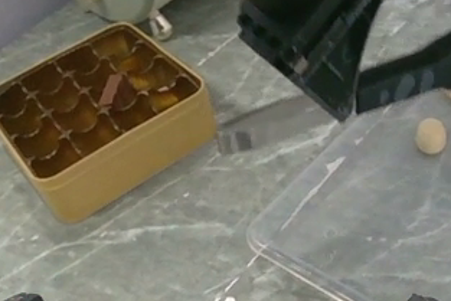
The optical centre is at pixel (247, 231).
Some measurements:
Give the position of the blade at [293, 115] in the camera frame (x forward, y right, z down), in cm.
[46.3, 3.4, -8.6]
